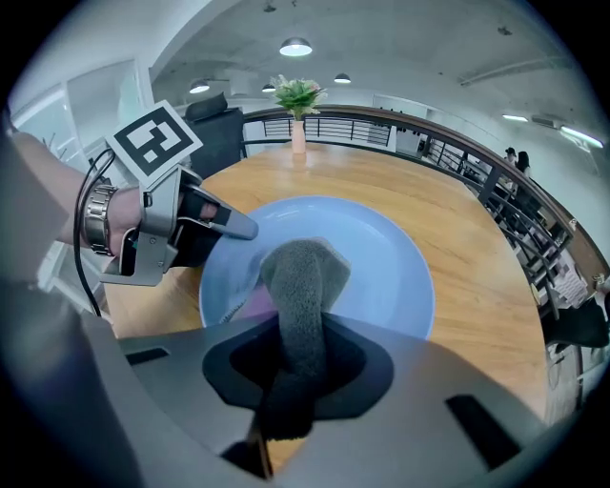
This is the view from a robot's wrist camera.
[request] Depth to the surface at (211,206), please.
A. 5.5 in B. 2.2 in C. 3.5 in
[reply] A
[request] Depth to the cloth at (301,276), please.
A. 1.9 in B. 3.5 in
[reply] B
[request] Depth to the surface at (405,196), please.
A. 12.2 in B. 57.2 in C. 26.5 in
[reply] A
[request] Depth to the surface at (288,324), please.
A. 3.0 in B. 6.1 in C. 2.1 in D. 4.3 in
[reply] A
